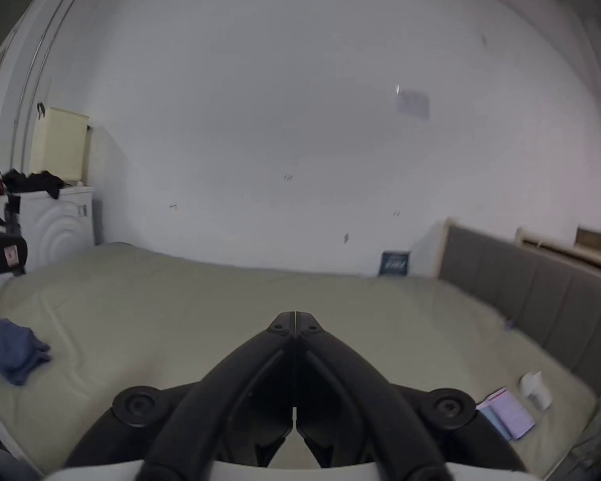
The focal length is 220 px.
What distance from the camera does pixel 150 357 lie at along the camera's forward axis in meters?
0.42

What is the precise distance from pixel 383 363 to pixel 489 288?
619 mm

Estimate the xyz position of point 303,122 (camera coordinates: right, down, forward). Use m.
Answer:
(0.015, -0.601, 1.041)

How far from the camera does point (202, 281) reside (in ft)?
2.86

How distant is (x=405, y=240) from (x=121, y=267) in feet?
4.84

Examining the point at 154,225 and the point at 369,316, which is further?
the point at 154,225

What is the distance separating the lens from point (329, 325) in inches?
26.85

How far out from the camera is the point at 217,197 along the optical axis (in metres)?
1.12

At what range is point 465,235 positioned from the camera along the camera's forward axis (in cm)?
93.3

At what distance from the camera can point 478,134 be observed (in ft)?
3.42

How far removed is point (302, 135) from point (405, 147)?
57.7 centimetres

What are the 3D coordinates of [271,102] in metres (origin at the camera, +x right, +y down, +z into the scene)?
(-0.153, -0.715, 1.012)

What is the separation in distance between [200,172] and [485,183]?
1.76m

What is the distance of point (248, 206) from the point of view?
1136mm

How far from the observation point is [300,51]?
936 millimetres

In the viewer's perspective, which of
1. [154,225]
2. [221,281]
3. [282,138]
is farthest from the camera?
[154,225]

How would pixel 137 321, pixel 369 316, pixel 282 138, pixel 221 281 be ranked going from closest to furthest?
pixel 137 321 → pixel 369 316 → pixel 221 281 → pixel 282 138

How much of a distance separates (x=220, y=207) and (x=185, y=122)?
0.53 m

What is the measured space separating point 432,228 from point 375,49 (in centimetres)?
110.8

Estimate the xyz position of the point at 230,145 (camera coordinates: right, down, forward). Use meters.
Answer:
(-0.368, -0.489, 1.063)

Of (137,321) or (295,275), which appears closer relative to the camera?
(137,321)

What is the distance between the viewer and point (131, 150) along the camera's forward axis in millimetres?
1048
